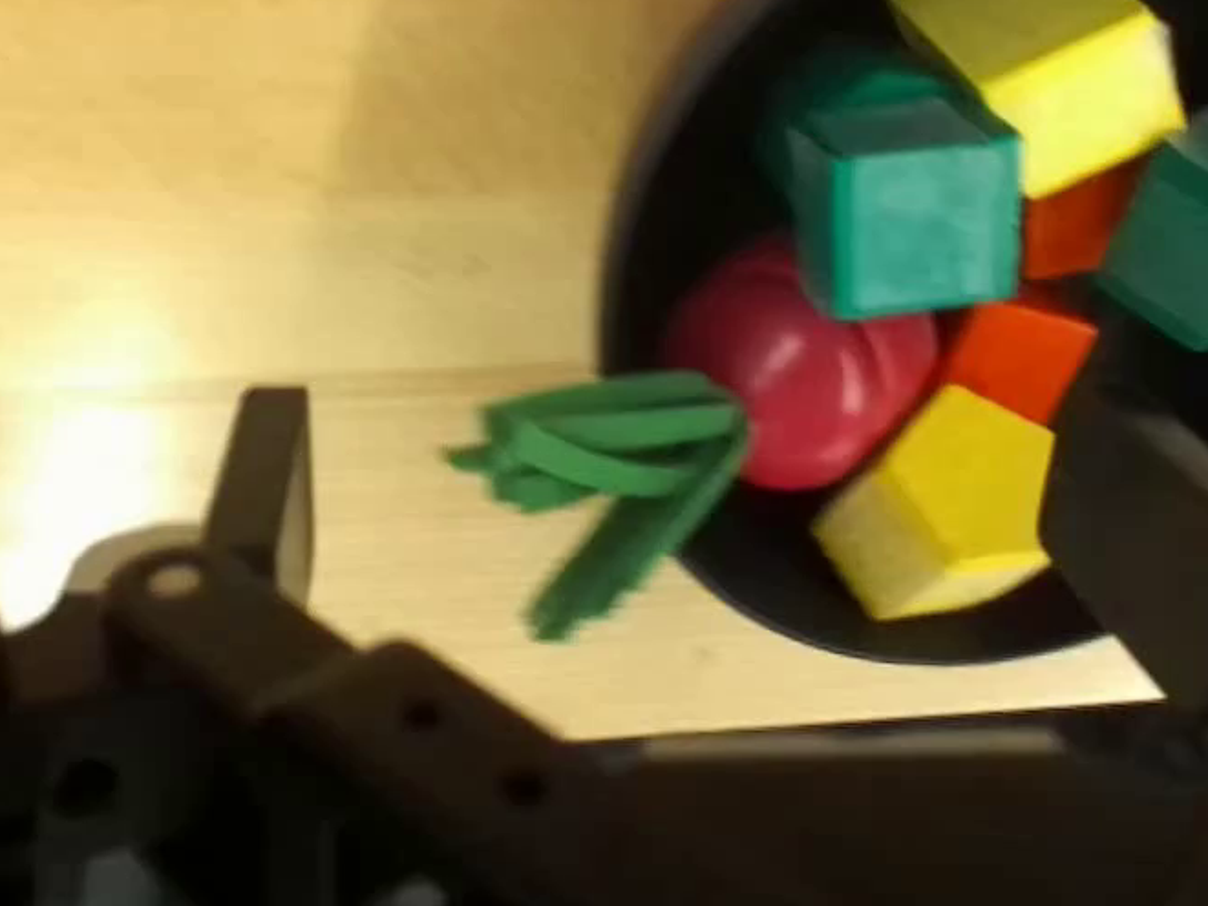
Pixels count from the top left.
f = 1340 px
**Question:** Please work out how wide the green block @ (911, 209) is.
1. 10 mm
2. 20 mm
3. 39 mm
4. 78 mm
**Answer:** 3.

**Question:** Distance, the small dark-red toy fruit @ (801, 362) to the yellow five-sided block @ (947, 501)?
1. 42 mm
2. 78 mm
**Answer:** 1.

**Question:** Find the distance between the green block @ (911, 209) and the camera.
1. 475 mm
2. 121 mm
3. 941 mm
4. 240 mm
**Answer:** 4.

